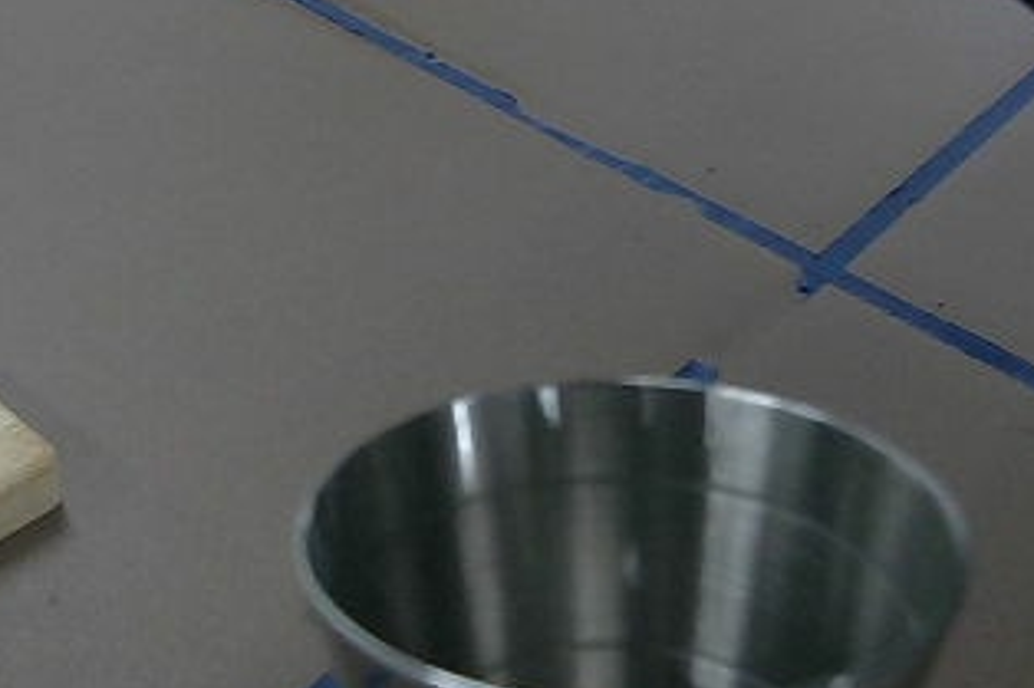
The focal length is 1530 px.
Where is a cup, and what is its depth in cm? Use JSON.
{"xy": [633, 613], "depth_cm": 13.8}
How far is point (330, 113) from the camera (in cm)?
54.7
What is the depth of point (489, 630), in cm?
13.5
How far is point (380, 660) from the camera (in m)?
0.098
